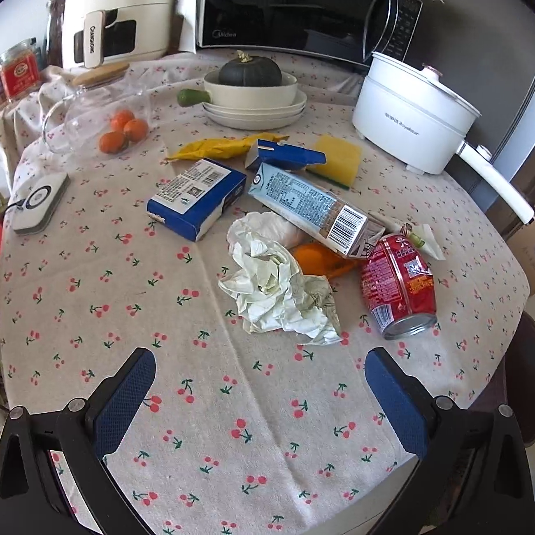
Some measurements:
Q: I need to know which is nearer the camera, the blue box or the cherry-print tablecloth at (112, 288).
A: cherry-print tablecloth
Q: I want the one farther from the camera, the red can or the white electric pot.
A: white electric pot
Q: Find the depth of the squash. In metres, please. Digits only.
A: 0.283
